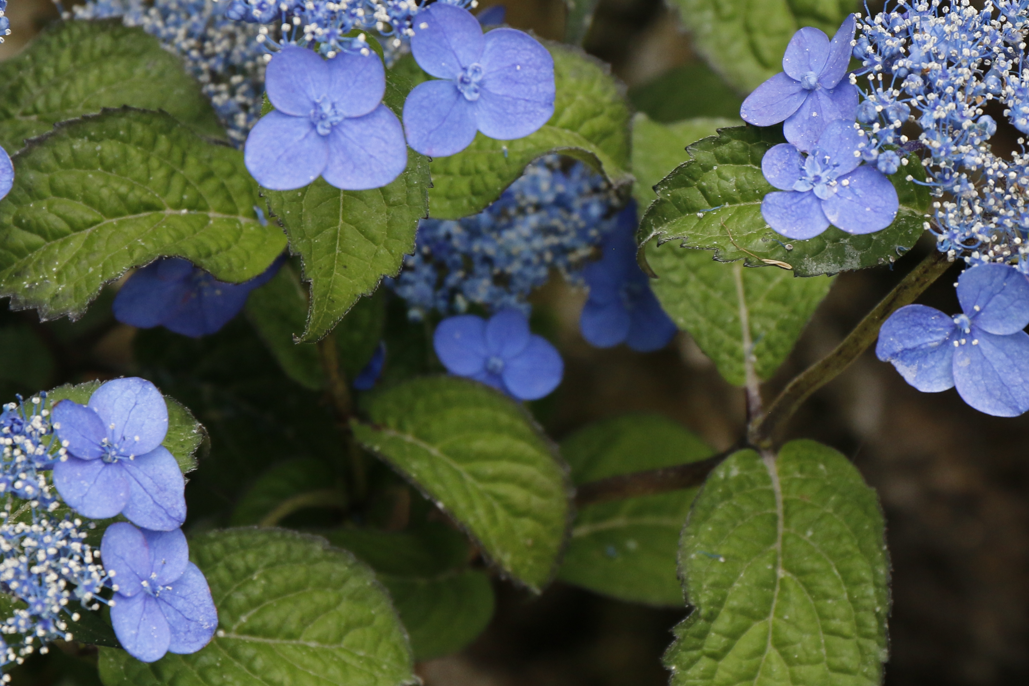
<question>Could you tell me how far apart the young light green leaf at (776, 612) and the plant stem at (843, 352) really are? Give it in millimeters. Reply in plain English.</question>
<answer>Looks like 43 mm.</answer>
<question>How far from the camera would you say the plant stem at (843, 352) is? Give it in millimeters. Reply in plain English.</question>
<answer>Roughly 343 mm.</answer>
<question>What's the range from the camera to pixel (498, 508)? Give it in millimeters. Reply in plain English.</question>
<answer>The camera is 375 mm from pixel (498, 508).</answer>
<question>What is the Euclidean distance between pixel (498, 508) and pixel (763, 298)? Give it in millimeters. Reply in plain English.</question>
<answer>The distance is about 59 mm.</answer>
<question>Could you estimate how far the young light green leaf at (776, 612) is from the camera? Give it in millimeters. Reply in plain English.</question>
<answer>It's about 350 mm away.</answer>
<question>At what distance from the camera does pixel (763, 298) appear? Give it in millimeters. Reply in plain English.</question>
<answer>Roughly 390 mm from the viewpoint.</answer>
